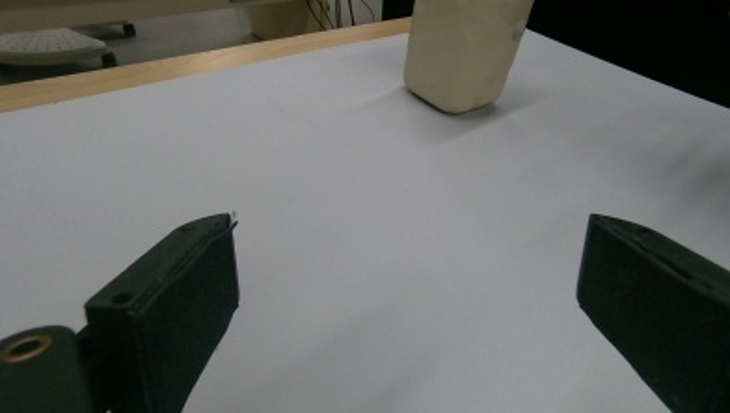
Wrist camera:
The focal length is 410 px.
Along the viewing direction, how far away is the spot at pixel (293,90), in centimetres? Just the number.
38.9
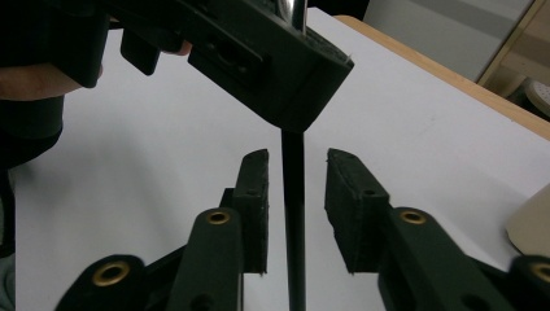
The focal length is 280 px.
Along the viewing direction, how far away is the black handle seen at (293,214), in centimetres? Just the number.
8.5
